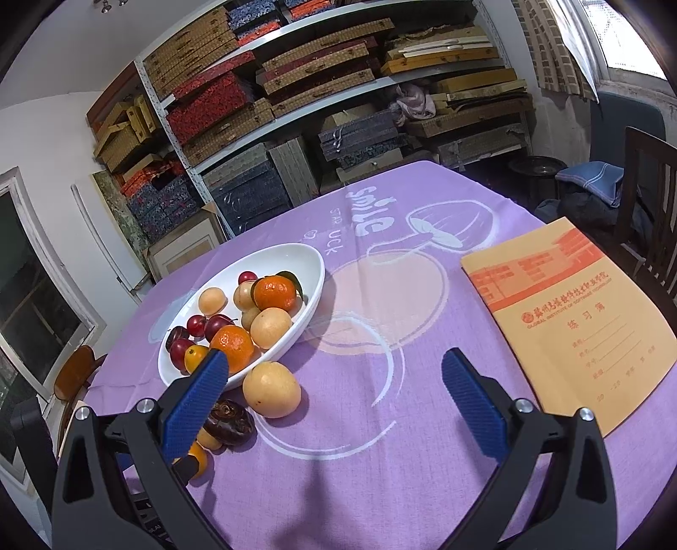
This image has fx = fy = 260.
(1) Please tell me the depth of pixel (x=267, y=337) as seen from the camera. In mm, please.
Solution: 240 mm
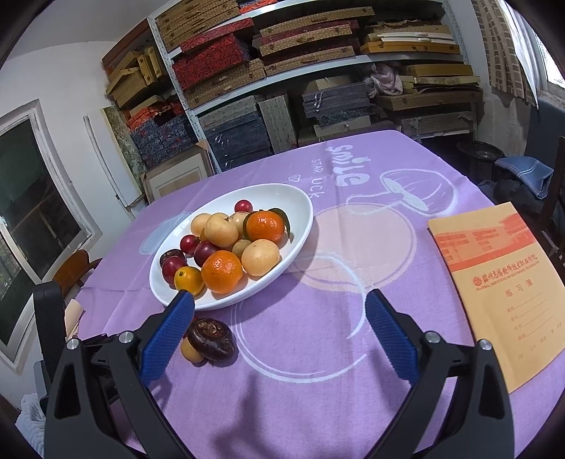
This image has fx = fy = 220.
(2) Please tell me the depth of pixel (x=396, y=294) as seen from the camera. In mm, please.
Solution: 177 mm
